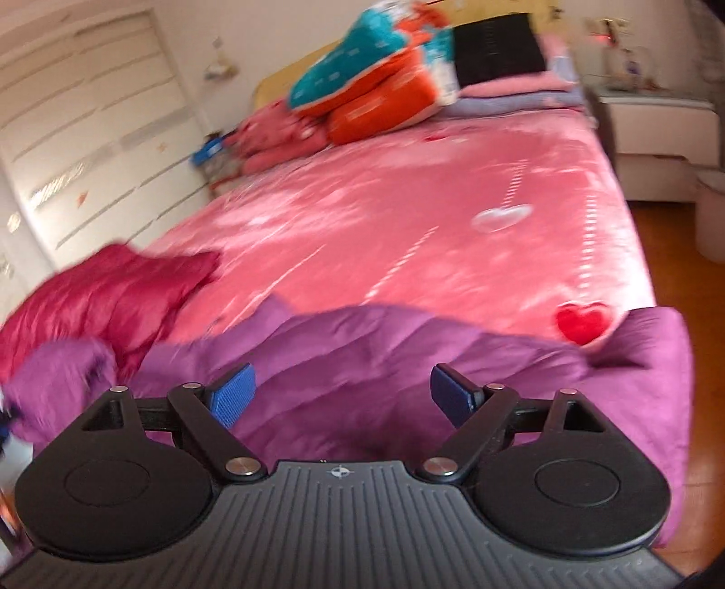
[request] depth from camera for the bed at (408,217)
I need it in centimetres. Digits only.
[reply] 45.8
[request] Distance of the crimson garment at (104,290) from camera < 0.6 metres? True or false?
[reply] true
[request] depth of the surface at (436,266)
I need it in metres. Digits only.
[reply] 0.332
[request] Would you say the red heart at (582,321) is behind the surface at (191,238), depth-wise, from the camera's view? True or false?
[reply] false
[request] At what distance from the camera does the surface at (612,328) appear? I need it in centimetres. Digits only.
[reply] 18.4
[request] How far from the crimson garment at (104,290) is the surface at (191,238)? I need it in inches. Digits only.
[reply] 22.0
